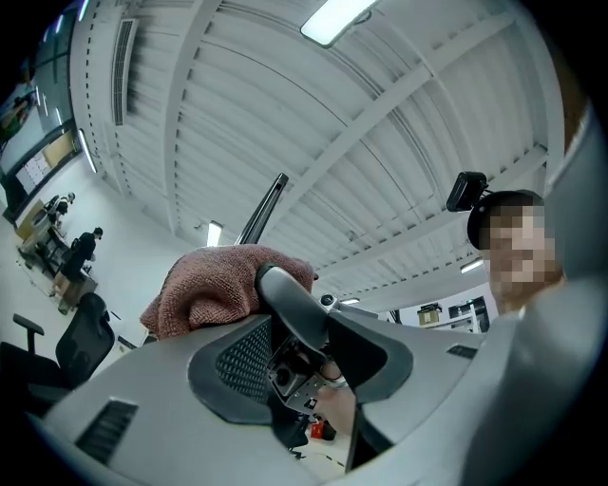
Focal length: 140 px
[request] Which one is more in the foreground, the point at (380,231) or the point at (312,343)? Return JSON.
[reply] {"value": "point at (312,343)"}
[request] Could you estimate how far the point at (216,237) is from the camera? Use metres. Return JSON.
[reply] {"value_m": 1.97}
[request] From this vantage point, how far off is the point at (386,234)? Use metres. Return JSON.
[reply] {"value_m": 1.83}
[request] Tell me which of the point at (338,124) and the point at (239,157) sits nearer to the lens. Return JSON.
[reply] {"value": "point at (338,124)"}
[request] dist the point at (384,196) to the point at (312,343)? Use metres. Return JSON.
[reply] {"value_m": 1.67}
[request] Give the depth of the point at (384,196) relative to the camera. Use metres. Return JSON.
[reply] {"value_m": 1.40}
